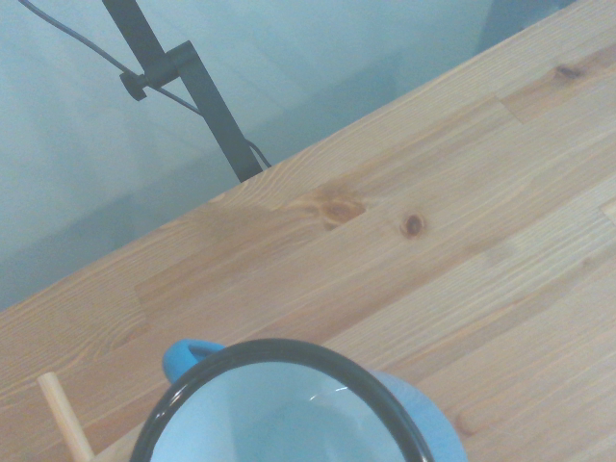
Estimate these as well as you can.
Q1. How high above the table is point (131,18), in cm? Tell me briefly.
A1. Its height is 8.4 cm.

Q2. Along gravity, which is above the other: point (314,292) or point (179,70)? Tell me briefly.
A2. Point (179,70) is higher.

